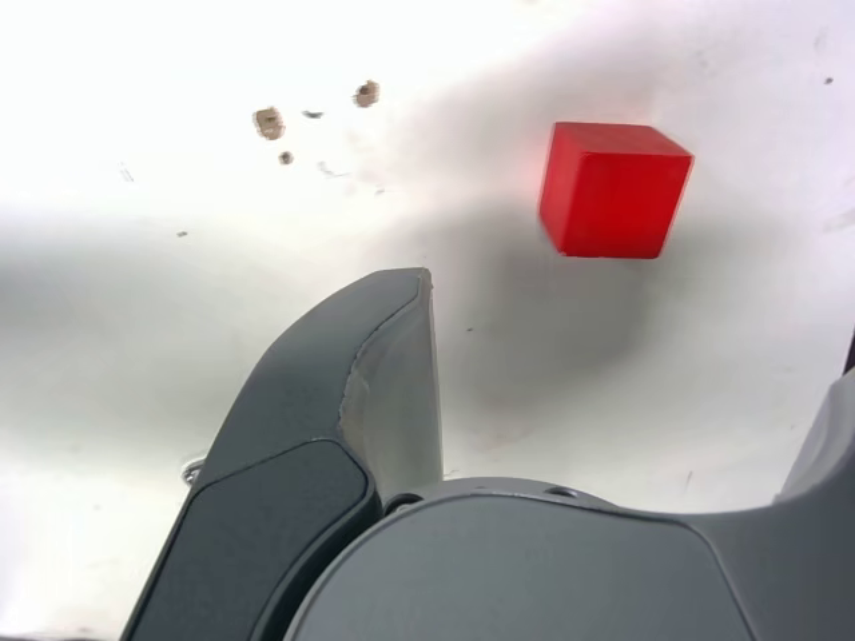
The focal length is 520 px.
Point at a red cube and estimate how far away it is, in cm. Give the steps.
Location: (616, 176)
Endpoints: (544, 186), (680, 196)
Span in the image = sqrt((680 - 544)^2 + (196 - 186)^2) = 136 px
True span ≈ 5.1 cm
Distance = focal length * true span / span in the image = 520 * 5.1 / 136 = 19.5 cm
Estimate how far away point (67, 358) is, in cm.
26.2
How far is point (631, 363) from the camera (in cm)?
27.8
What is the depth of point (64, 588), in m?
0.386
